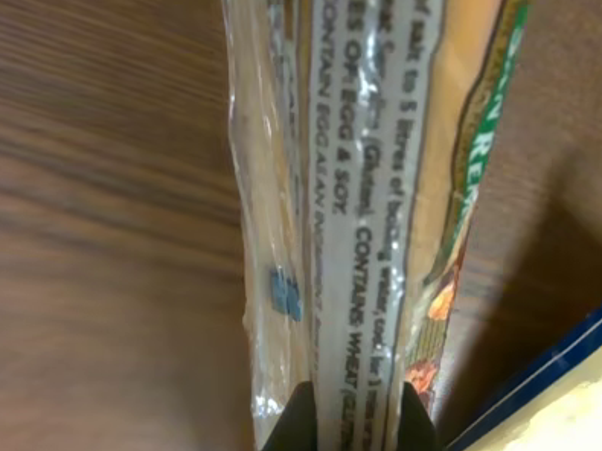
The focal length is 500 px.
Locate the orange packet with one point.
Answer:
(357, 185)

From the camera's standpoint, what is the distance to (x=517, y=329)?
0.762 ft

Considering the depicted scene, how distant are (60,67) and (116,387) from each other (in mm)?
112

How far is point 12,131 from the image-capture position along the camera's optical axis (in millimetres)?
162

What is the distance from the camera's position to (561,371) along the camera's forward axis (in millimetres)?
196

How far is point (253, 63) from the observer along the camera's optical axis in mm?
167

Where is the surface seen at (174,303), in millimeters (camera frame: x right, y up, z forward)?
(-46, -29, 187)

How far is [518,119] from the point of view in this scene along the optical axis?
205mm

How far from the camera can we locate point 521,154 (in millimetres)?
210

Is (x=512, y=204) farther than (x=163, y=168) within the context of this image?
Yes

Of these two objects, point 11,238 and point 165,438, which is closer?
point 11,238

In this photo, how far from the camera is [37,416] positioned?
0.604ft

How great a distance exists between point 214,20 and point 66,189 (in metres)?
0.074

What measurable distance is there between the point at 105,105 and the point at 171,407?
0.114m

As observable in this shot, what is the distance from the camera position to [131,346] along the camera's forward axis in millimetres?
186

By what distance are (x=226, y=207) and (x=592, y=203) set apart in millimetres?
173

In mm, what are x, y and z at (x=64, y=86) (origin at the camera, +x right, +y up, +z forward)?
(-73, 43, 162)

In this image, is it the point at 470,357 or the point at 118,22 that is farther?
the point at 470,357
